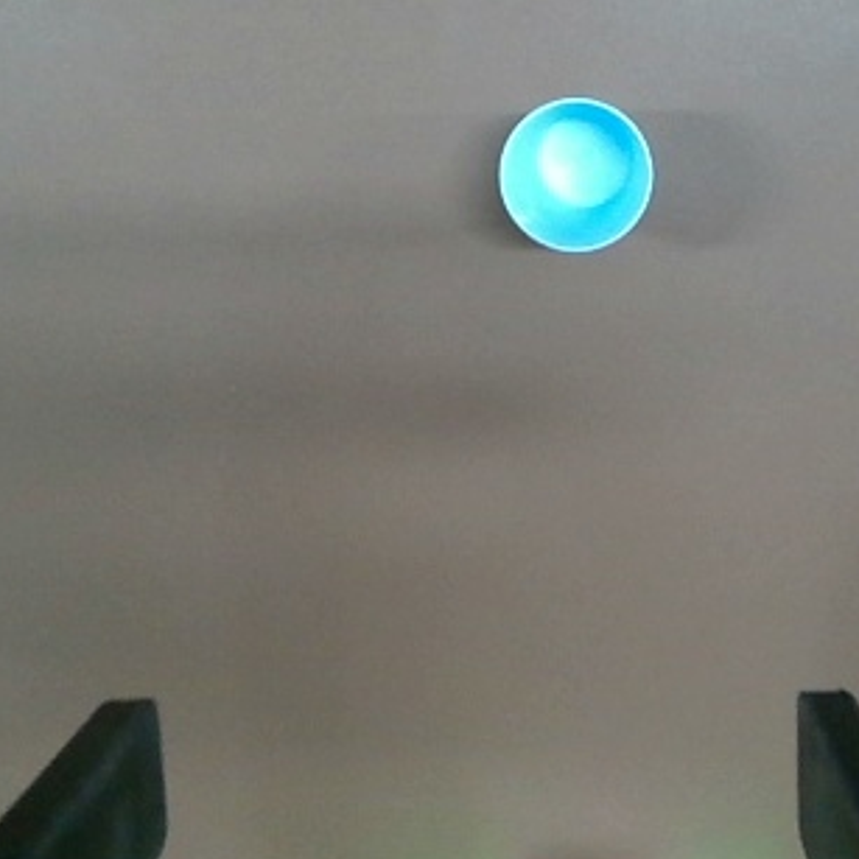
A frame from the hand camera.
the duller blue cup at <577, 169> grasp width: 8 cm
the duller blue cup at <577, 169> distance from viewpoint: 60 cm
